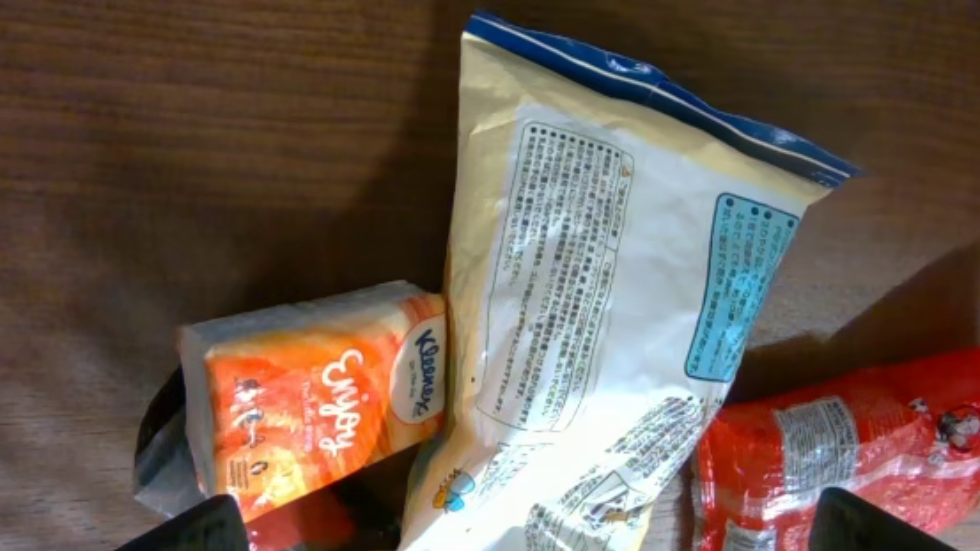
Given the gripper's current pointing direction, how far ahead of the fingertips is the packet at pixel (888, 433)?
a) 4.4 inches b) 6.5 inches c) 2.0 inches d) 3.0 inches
a)
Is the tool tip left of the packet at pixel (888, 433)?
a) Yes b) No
a)
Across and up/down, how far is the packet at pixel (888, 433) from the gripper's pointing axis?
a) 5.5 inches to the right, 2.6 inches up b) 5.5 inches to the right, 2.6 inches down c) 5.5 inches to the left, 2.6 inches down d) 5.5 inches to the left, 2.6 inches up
b)
